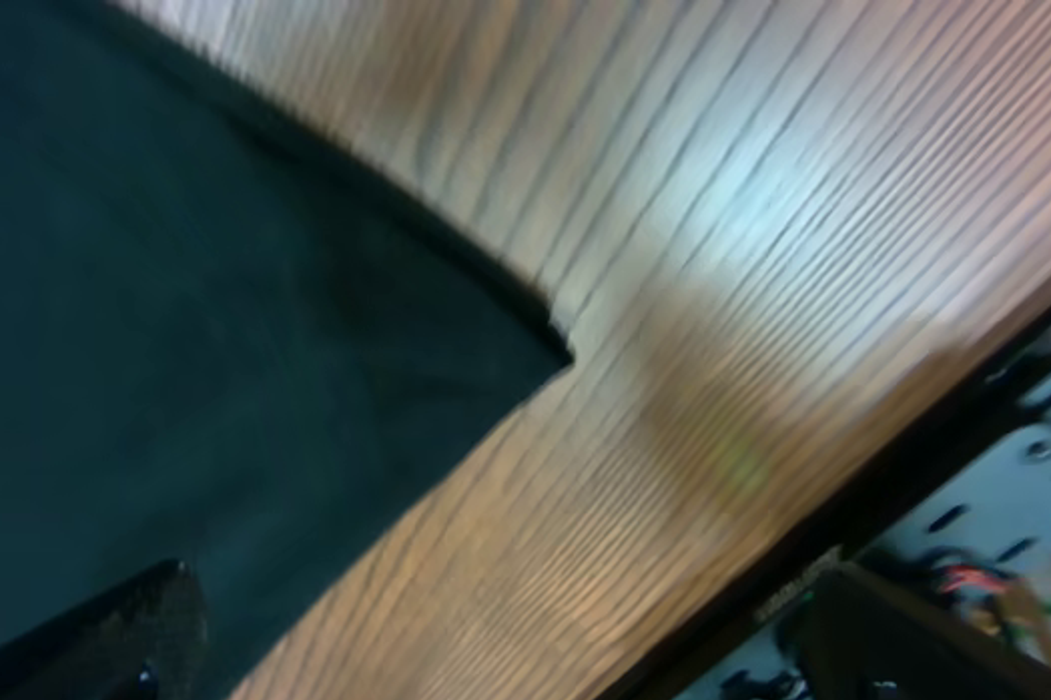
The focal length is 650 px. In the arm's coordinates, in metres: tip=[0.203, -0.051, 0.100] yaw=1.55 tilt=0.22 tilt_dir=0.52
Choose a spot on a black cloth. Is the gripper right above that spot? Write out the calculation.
Black cloth: at (201, 347)
Spot straight below the gripper: (463, 256)
Error right in the image ≈ -0.079 m
Error up in the image ≈ -0.027 m
Image right, in the arm's axes = (cos(yaw), sin(yaw)) = (cos(1.55), sin(1.55)) = (0.021, 1.000)
Image up, in the arm's axes = (-sin(yaw), cos(yaw)) = (-1.000, 0.021)
Move = error right · image right + error up · image up = -0.079 · (0.021, 1.000) + (-0.027) · (-1.000, 0.021) = (0.025, -0.080) m
Target = tip + move = (0.203, -0.051) + (0.025, -0.080) = (0.228, -0.131) m
Distance to move = √(0.025² + (-0.080)²) = 0.084 m
Lined up (within 0.02 m)? 0.084 ≥ 0.02, so no
